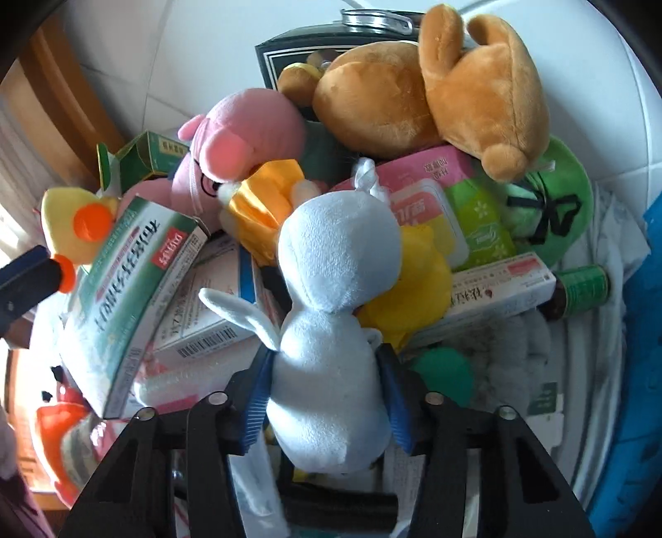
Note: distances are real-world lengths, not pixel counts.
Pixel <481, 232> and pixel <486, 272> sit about 3.1 centimeters from each other.
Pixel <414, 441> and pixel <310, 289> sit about 7.0 centimeters from each other.
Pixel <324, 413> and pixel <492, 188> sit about 18.6 centimeters from each other.
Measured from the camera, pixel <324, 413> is 9.2 centimeters away.
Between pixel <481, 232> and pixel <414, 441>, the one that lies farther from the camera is pixel <481, 232>.
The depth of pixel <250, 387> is 8.3 centimeters.
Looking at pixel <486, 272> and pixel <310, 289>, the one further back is pixel <486, 272>.
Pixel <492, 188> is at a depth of 15.5 centimeters.
